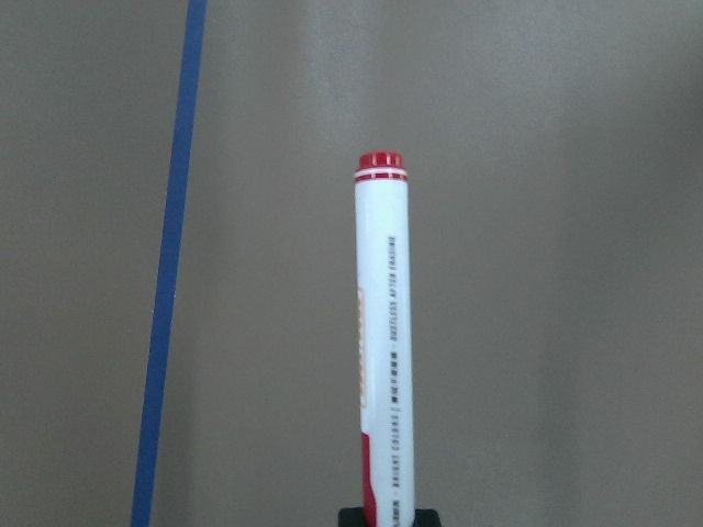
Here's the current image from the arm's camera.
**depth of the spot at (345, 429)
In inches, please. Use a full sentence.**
The z-distance from the camera to the spot at (345, 429) is 11.5 in.

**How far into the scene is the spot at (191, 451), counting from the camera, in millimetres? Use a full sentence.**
In camera coordinates, the spot at (191, 451) has a depth of 284 mm.

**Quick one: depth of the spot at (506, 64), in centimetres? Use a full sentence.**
The spot at (506, 64) lies at roughly 30.3 cm from the camera.

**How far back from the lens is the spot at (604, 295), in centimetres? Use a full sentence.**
In this image, the depth of the spot at (604, 295) is roughly 31.1 cm.

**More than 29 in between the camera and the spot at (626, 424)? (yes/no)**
no

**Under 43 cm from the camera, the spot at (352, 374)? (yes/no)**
yes

